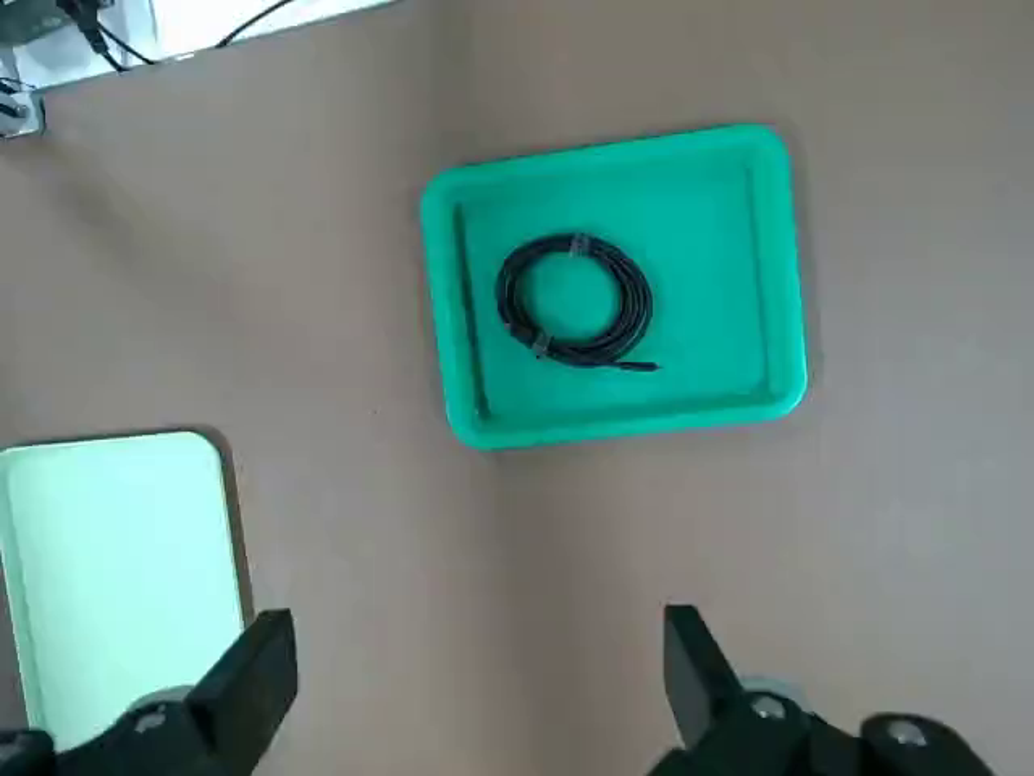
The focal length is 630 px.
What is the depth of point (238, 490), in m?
0.660
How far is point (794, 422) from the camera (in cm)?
59.5
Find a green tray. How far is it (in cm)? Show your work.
Pixel: (761, 275)
Edge pixels: (431, 309), (799, 267)
Size in the image = sqrt((799 - 431)^2 + (309 - 267)^2) = 370 px
Real size ≈ 34.2 cm
Depth = focal length * real size / size in the image = 630 * 34.2 / 370 = 58.2 cm
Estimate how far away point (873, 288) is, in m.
0.577
